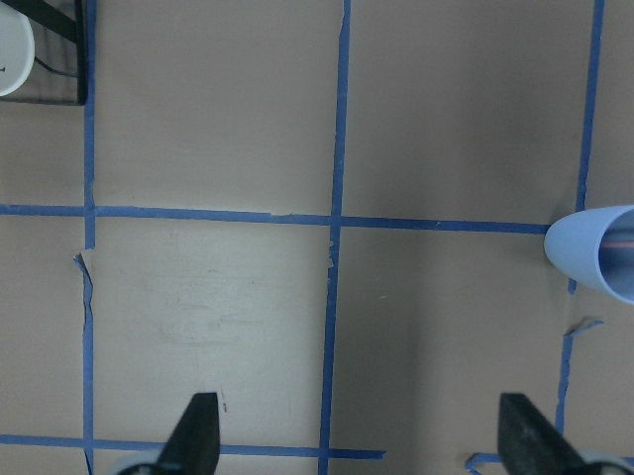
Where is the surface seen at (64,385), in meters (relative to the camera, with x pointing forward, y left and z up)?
(0.462, 0.257, -0.148)

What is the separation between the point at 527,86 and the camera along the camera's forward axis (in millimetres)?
442

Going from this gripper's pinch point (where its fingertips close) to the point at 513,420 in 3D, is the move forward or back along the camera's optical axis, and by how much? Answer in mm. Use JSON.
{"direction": "back", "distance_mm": 26}

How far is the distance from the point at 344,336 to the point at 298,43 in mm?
289

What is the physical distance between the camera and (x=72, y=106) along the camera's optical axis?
0.439 metres

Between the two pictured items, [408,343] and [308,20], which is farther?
[408,343]

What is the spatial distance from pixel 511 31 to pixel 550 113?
8.7 cm

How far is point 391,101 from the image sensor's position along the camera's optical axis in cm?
44.2

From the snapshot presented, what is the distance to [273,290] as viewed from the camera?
1.497ft

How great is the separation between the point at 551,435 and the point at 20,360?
502 mm

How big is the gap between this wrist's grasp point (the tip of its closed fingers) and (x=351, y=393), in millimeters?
322

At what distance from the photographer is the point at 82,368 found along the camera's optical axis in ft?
1.513

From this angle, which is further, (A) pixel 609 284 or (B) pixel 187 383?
(B) pixel 187 383

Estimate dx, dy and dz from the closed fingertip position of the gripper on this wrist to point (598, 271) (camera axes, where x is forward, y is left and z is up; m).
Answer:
(0.187, -0.199, 0.033)

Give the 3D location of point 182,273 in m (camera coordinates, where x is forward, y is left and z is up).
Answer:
(0.454, 0.135, -0.034)

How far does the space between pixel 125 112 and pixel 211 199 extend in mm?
116

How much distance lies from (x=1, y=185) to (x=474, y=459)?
54.6cm

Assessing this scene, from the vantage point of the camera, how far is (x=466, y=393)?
0.467 meters

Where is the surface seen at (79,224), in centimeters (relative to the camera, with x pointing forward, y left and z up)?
(44.9, 23.4, 1.5)

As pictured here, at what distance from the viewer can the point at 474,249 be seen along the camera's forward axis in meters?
0.455

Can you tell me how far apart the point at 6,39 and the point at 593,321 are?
57.0cm

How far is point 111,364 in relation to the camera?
18.16 inches

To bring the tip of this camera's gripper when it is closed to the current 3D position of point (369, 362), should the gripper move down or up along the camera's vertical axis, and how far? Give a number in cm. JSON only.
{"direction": "down", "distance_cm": 6.7}

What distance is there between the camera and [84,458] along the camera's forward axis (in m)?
0.469
